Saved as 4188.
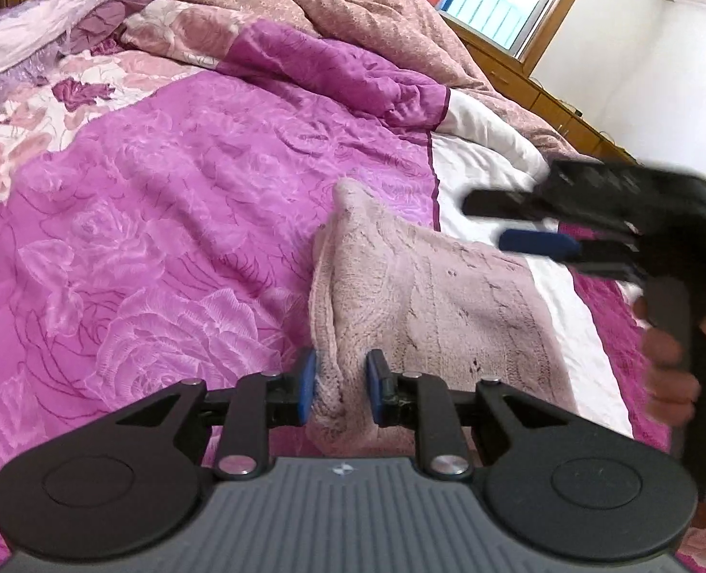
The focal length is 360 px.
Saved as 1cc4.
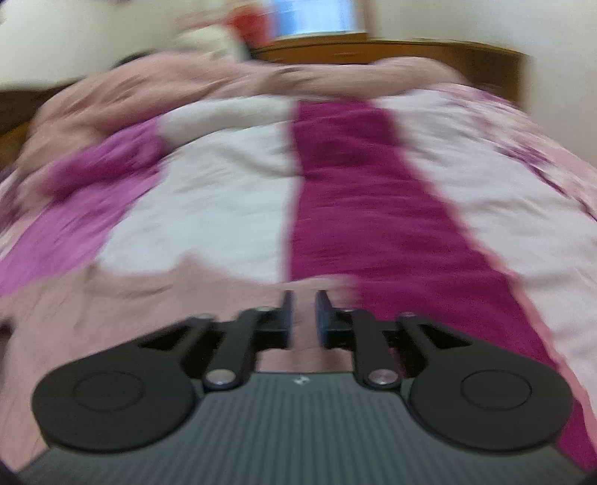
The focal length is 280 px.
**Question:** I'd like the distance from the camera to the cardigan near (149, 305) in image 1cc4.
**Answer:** 8.9 inches.

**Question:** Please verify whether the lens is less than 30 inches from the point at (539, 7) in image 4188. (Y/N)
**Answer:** N.

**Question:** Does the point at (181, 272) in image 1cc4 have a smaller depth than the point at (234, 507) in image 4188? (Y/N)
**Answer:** N.

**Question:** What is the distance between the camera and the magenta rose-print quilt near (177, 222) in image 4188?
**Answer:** 9.8 inches.

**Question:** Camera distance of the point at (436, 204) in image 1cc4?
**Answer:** 11.2 inches.

